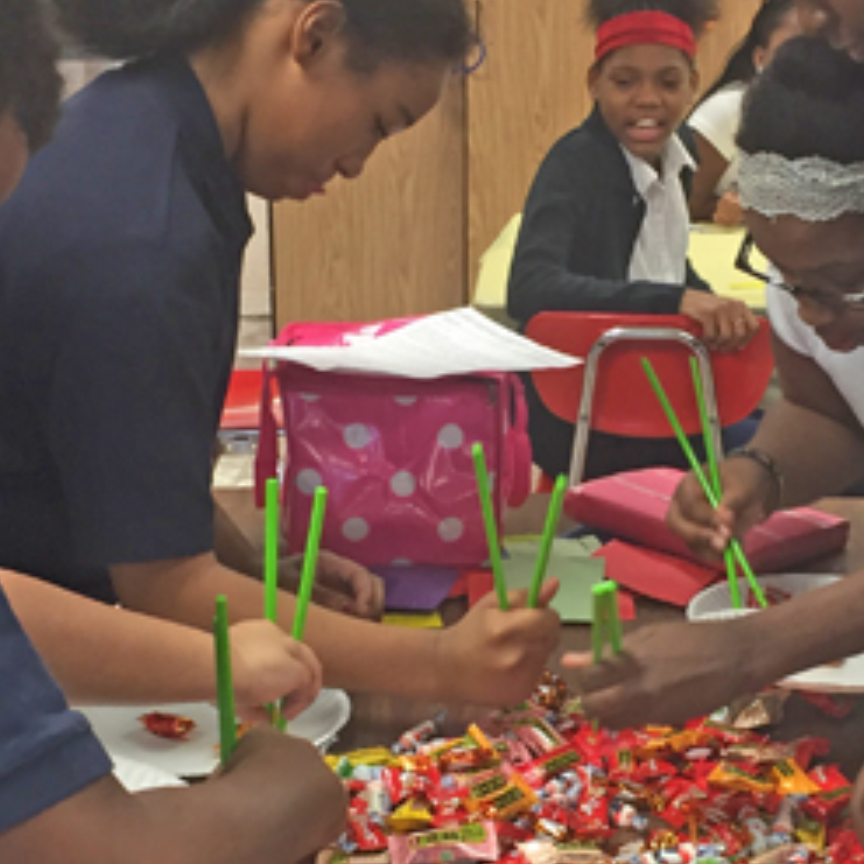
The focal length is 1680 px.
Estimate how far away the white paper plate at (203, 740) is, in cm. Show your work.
Edge pixels: (91, 728), (351, 710)
Physical size ≈ 23.3 cm
Size in pixels = sqrt((351 - 91)^2 + (728 - 710)^2) = 261 px
Depth = focal length * physical size / size in pixels = 1680 * 23.3 / 261 = 150.0 cm
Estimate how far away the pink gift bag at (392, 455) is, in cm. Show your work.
Edge pixels: (255, 469), (531, 469)
Physical size ≈ 31.6 cm
Size in pixels = 531 - 255 = 276 px
Depth = focal length * physical size / size in pixels = 1680 * 31.6 / 276 = 192.3 cm
